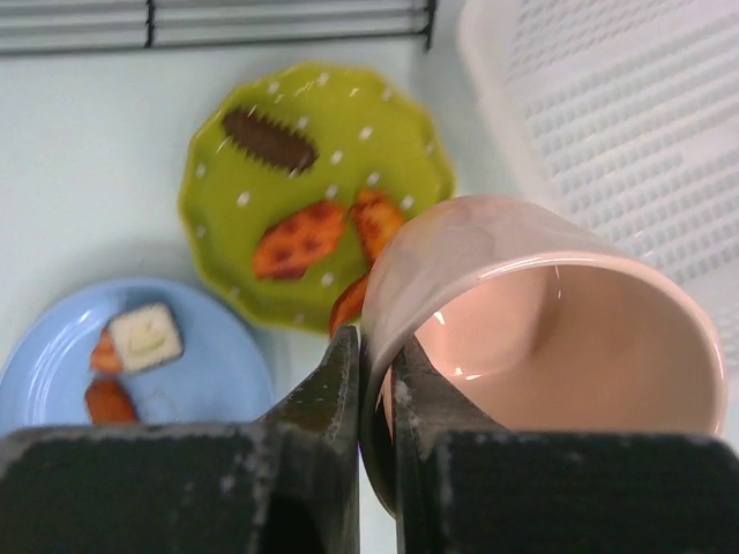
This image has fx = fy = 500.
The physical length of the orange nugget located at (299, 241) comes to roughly 7.2 centimeters.
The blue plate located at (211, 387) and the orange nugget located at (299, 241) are 12.4 centimeters apart.
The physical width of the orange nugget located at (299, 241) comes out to 3.6 centimeters.
